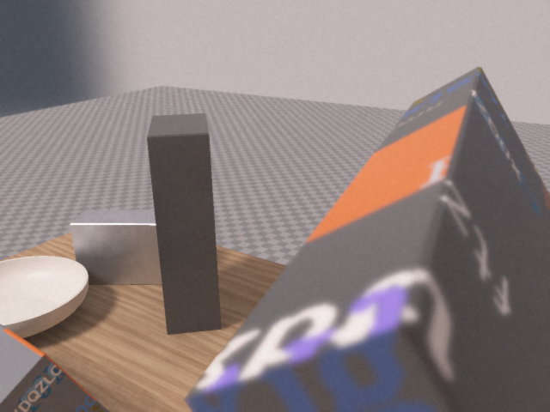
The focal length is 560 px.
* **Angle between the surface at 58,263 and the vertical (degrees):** 8
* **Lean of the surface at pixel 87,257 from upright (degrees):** 0
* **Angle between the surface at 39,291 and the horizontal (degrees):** 23
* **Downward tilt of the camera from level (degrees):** 21
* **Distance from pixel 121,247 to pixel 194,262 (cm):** 8
